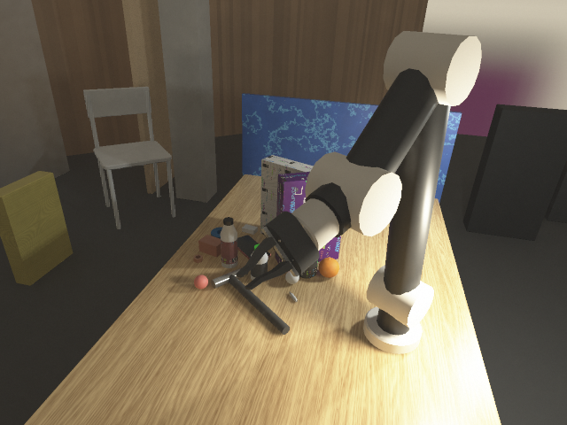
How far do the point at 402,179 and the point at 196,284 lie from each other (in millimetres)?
647

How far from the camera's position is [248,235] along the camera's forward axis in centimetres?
137.1

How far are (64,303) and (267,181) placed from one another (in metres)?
1.387

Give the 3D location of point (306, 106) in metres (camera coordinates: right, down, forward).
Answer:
(0.098, -0.457, 1.687)

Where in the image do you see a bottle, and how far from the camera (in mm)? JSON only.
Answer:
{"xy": [229, 243], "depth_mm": 1170}

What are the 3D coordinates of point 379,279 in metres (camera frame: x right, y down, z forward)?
(0.226, 0.158, 0.921)

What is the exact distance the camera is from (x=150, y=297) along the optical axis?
1078mm

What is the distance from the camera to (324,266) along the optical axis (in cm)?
116.1

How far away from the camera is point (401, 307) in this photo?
34.39 inches

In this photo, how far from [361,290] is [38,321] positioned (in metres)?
1.602

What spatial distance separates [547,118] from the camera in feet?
7.828

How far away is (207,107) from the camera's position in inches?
111.31

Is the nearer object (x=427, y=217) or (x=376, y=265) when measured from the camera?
(x=427, y=217)

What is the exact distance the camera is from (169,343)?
93.4cm

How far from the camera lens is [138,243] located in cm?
250.6

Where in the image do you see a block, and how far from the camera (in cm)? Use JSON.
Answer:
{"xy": [210, 245], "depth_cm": 125.3}

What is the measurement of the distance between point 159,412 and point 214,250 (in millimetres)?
551

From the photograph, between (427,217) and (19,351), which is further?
(19,351)

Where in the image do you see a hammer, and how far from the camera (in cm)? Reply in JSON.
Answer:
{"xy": [251, 299], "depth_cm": 105.4}

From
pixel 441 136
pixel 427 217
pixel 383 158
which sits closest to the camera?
pixel 383 158
